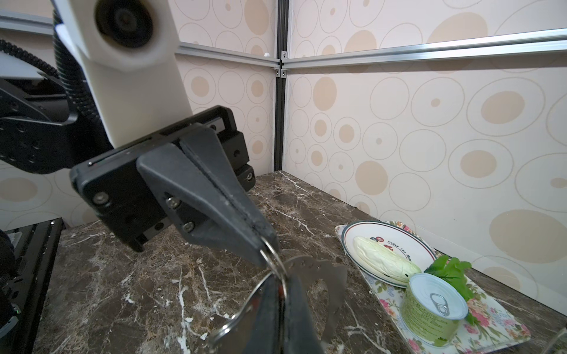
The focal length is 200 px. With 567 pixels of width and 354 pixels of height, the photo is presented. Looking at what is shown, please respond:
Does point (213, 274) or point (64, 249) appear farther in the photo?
point (64, 249)

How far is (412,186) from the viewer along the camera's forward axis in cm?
54.9

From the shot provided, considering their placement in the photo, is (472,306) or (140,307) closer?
(140,307)

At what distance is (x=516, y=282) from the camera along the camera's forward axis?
1.390 ft

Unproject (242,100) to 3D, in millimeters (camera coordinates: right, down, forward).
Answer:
(-158, -271, 766)

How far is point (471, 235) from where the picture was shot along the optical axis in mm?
471

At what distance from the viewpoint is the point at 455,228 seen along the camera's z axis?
1.615 feet

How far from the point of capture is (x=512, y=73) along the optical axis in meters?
0.373

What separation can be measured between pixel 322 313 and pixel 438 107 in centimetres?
49.6

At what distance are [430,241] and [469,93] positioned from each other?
35.0 centimetres

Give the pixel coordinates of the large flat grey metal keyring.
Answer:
(334, 275)

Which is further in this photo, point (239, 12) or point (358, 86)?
point (239, 12)

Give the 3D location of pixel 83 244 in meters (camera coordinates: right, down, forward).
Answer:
(-0.454, 0.147, 0.449)

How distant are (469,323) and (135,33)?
1.753 feet

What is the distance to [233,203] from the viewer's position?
0.321 feet

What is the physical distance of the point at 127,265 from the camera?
407mm

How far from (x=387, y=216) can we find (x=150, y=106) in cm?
65.9

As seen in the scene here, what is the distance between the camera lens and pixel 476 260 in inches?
18.46
